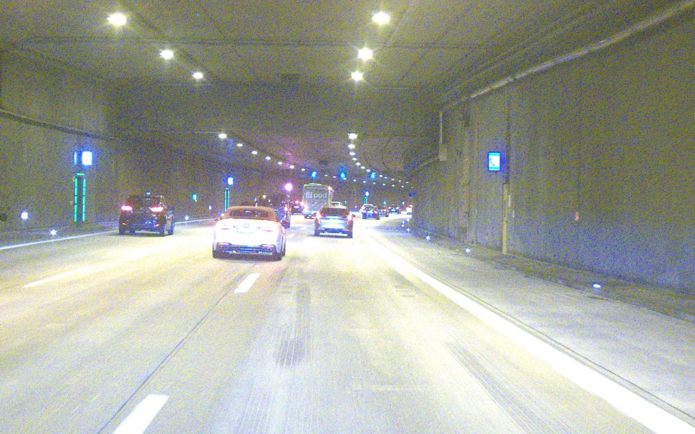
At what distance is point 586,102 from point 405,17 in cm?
521

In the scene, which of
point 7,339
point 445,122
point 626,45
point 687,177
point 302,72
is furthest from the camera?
point 445,122

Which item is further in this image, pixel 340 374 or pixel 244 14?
pixel 244 14

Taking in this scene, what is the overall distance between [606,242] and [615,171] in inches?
69.8

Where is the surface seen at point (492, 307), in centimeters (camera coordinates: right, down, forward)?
(217, 135, 1981)

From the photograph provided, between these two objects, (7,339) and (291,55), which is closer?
(7,339)

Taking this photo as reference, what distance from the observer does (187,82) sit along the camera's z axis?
65.0 meters

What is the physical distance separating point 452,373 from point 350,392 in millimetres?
1533

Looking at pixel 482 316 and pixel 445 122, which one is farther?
pixel 445 122

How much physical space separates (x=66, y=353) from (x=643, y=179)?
611 inches

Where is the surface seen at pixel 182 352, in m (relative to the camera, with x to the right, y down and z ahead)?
(-1.65, 1.35, 13.22)

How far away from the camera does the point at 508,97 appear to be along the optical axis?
149 feet

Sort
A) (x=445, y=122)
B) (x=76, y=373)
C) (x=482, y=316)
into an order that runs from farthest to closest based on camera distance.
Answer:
(x=445, y=122) > (x=482, y=316) > (x=76, y=373)

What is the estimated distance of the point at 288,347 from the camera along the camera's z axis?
14.0 m

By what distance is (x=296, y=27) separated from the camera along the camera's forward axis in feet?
123

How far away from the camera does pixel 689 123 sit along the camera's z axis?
2264 cm

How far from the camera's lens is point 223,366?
12113 millimetres

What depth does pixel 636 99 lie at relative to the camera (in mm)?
26410

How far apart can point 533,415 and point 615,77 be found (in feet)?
64.5

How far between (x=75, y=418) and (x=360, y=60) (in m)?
41.8

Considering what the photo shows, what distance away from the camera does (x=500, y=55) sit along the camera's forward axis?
45397 mm

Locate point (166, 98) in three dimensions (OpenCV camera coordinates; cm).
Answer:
(-898, -582, 6549)

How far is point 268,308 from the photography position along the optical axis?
1868 centimetres
